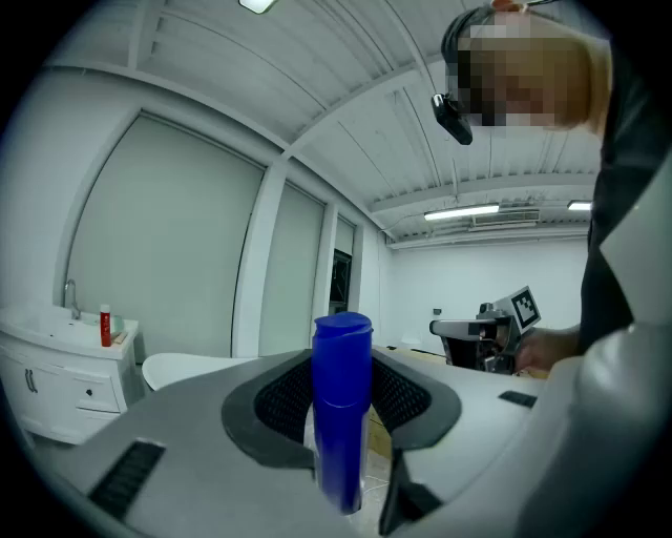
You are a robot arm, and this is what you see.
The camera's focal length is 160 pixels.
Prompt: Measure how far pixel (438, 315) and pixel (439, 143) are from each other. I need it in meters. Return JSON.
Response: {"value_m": 2.943}

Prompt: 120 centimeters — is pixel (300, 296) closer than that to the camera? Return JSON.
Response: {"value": false}

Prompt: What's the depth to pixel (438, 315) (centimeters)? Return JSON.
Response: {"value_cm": 285.0}

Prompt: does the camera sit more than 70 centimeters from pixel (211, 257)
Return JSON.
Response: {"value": true}

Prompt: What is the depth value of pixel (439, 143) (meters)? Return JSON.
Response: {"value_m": 1.268}

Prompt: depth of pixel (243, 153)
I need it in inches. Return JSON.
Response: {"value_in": 52.2}

